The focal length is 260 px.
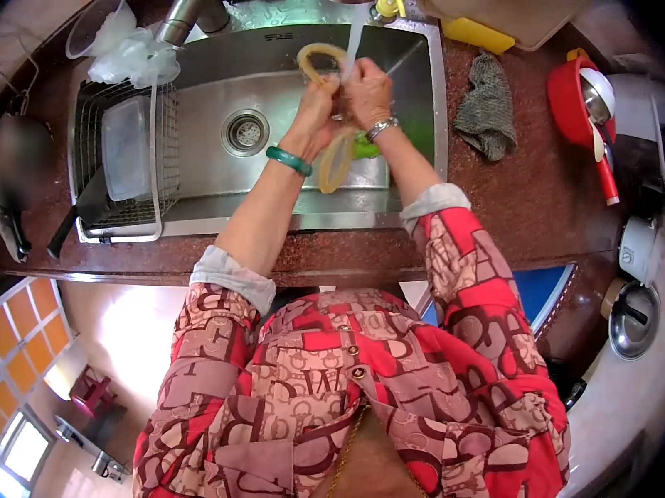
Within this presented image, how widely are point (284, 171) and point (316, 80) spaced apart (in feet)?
0.482

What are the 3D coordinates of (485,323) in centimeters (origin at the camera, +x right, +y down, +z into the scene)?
(13.5, 6.4, 18.8)

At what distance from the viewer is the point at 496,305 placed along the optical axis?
7.52 inches

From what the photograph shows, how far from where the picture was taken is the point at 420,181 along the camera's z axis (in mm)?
295

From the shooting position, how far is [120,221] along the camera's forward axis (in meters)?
0.361

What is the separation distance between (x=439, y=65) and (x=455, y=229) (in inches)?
11.07

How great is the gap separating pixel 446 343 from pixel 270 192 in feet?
0.770

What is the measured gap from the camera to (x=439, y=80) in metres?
0.313

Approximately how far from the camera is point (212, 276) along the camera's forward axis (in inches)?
8.86

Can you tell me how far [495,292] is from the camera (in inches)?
7.84

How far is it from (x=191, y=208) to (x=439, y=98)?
65.5 centimetres

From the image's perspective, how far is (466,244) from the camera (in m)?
0.236

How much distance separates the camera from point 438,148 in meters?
0.353

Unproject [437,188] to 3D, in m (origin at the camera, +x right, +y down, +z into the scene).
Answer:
(0.114, -0.064, 0.255)

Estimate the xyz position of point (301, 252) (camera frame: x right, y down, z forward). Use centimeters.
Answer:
(-4.7, 0.5, 39.1)

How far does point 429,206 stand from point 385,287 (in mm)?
319

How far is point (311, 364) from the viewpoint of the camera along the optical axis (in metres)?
0.211

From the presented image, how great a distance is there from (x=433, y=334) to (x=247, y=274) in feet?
0.623
